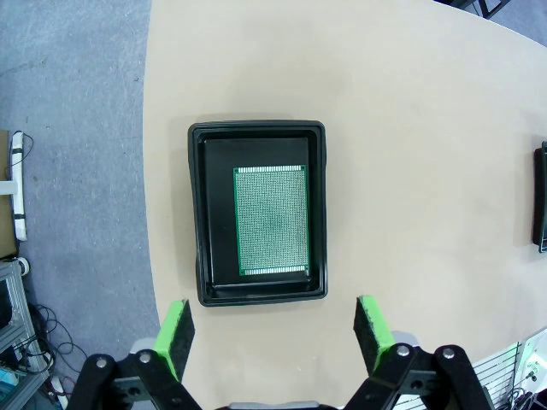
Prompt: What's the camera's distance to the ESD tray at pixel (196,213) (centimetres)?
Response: That's 29.9 centimetres.

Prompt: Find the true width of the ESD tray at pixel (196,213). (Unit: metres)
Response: The ESD tray at pixel (196,213): about 0.135 metres.

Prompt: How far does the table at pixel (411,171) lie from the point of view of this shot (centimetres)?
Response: Maybe 35.9 centimetres.

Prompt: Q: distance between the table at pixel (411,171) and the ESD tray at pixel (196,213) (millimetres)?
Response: I get 262 millimetres.

